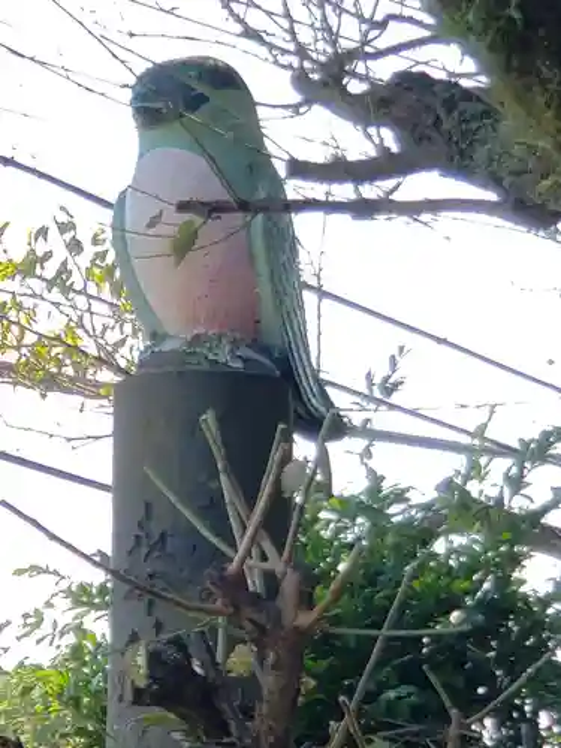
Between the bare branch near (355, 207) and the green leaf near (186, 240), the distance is 0.21 metres.
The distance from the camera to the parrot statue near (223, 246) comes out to 2.78 metres.
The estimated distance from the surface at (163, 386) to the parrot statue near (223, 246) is 0.26 metres.
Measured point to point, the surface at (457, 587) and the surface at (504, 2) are 0.93 metres apart.
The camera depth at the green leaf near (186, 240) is 2.18 metres.
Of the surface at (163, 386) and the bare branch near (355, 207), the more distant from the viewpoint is the surface at (163, 386).
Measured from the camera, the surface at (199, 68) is 2.83 metres away.
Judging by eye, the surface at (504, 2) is 2.00 metres from the camera.
